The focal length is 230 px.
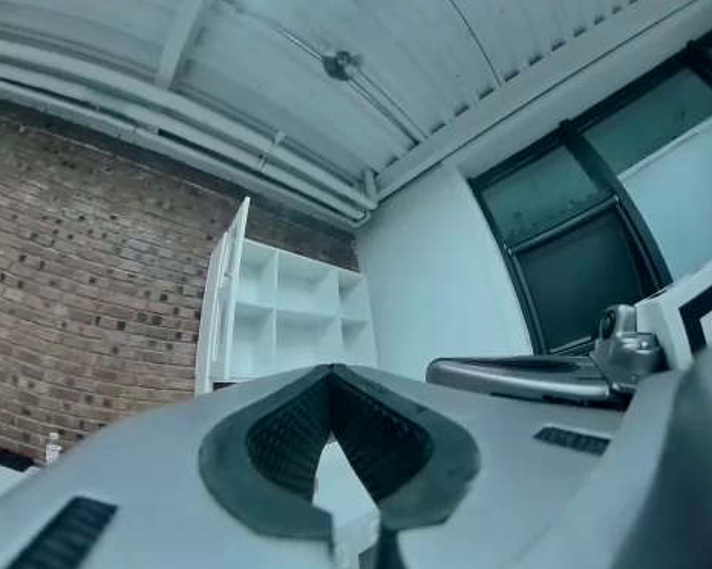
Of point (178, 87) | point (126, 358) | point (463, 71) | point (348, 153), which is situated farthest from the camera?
point (348, 153)

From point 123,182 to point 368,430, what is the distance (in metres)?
1.58

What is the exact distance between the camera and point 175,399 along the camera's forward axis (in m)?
0.82

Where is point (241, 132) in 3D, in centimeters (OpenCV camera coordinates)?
(-63.0, -84.8, 102.2)

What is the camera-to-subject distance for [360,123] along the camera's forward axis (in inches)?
58.17

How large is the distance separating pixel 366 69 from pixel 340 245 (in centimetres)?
140.5

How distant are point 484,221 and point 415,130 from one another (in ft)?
2.93

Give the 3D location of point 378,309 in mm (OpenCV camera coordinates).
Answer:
(186, 205, 1882)

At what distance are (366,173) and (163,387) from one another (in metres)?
2.09

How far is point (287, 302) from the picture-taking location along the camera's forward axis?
1364 millimetres

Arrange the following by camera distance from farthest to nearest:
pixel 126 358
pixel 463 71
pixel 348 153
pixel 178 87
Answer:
pixel 348 153 > pixel 463 71 > pixel 178 87 > pixel 126 358

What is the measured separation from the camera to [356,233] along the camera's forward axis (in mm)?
2246

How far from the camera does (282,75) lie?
1042mm

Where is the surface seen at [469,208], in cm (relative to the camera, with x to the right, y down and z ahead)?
(79.1, -50.3, 148.2)

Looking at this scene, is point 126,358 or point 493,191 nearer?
point 126,358

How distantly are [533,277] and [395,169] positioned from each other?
1.36 metres

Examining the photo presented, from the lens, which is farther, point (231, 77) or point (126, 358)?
point (231, 77)

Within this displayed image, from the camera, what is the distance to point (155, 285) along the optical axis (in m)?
0.88

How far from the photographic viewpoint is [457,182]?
1570 mm

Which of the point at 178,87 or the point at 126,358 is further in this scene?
the point at 178,87

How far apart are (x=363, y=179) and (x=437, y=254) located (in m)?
0.97

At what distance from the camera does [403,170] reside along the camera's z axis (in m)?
1.81

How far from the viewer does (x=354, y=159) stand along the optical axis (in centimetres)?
180.4
